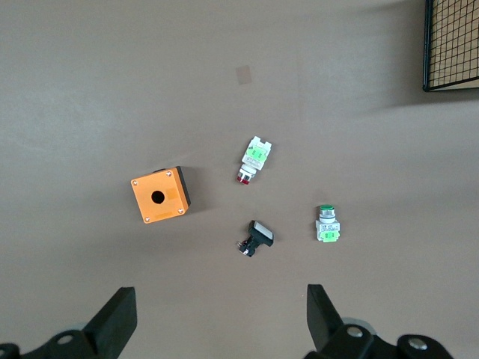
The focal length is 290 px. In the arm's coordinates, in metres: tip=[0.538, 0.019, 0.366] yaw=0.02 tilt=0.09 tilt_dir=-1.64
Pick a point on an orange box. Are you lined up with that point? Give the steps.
Orange box: pixel (160, 191)
Spot straight below the gripper: (237, 179)
Error right in the image ≈ -0.124 m
Error up in the image ≈ -0.005 m
Image right, in the arm's axes = (cos(yaw), sin(yaw)) = (cos(0.02), sin(0.02)) = (1.000, 0.020)
Image up, in the arm's axes = (-sin(yaw), cos(yaw)) = (-0.020, 1.000)
Move = error right * image right + error up * image up = -0.124 * (1.000, 0.020) + (-0.005) * (-0.020, 1.000) = (-0.124, -0.007) m
Goal = tip + move = (0.538, 0.019) + (-0.124, -0.007) = (0.414, 0.012) m
Length of the move = sqrt((-0.124)^2 + (-0.007)^2) = 0.124 m
Lined up (within 0.02 m)? 0.124 >= 0.02, so no
